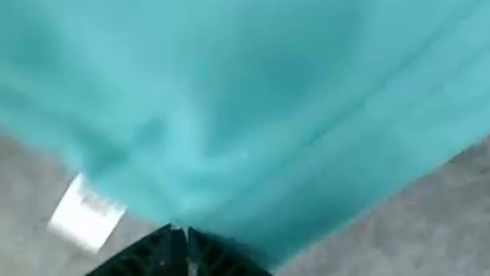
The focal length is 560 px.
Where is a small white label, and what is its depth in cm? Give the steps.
Location: (86, 217)
Edge pixels: (62, 199), (111, 232)
Size in pixels = sqrt((111 - 62)^2 + (232 - 199)^2) = 59 px
Real size: about 1.9 cm
Depth = focal length * real size / size in pixels = 560 * 1.9 / 59 = 18.0 cm
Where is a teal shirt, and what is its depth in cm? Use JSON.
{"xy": [254, 57], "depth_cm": 12.2}
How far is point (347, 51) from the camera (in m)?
0.117
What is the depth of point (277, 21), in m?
0.116
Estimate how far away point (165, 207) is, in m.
0.155
